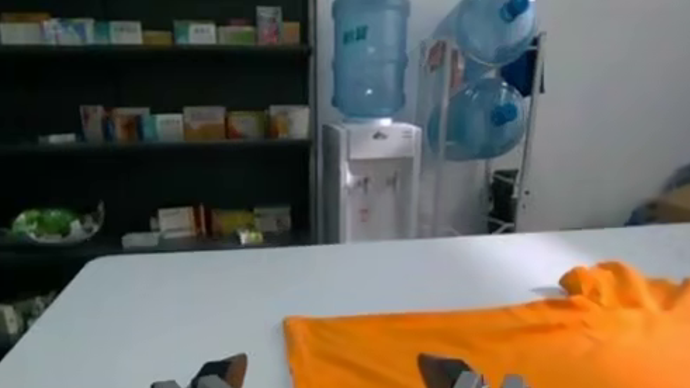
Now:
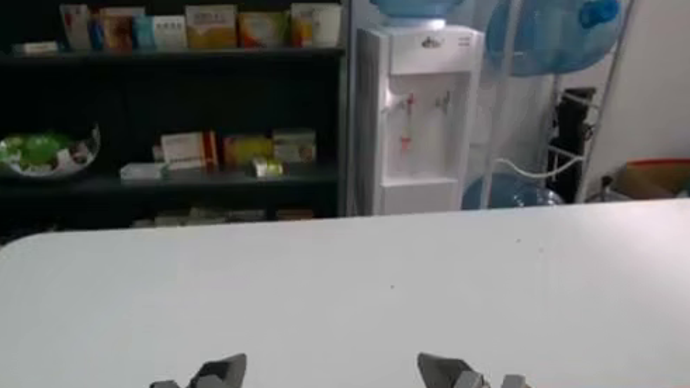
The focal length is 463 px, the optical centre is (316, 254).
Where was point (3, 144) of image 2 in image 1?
[22, 216]
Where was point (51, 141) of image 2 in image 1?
[63, 213]
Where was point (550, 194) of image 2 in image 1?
hidden
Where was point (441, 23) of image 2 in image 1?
[389, 120]
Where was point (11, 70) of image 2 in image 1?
[33, 156]
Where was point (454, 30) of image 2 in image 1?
[398, 126]
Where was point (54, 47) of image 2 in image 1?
[72, 138]
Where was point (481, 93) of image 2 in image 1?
[423, 174]
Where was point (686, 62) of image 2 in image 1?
[589, 150]
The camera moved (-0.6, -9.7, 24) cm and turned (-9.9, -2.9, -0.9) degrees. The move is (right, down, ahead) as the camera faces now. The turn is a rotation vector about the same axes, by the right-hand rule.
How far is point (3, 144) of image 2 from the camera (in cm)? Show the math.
Same point in image 1: (22, 216)
Lens distortion: small
Corrected for the turn = (22, 216) rotated by (9.9, 2.9, 0.9) degrees = (47, 131)
Parallax in x = 47 - 3 = 44 px
Pixels from centre = 47 - 316 = -269 px
Depth = (focal length · move right - pixels from centre · move ahead) / parallax = (463 · (-0.6) - (-269) · 24) / 44 = (-277.8 - (-6456)) / 44 = 6178.2 / 44 = 140.4 cm
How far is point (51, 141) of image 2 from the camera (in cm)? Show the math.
Same point in image 1: (63, 213)
Lens distortion: small
Corrected for the turn = (63, 213) rotated by (9.9, 2.9, 0.9) degrees = (87, 129)
Parallax in x = 87 - 51 = 36 px
Pixels from centre = 87 - 316 = -229 px
Depth = (focal length · move right - pixels from centre · move ahead) / parallax = (463 · (-0.6) - (-229) · 24) / 36 = (-277.8 - (-5496)) / 36 = 5218.2 / 36 = 144.9 cm
